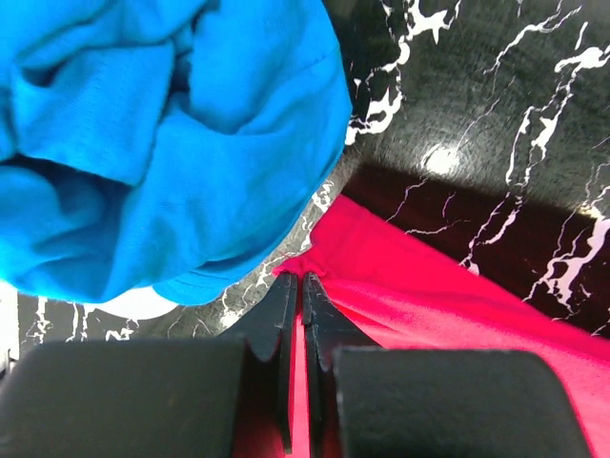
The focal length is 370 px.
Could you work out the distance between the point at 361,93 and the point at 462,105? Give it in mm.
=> 57
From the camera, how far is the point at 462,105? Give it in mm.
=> 208
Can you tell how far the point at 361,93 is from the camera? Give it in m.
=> 0.216
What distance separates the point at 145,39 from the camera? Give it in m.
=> 0.113
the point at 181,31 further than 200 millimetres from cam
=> No
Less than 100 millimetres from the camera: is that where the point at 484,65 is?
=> No
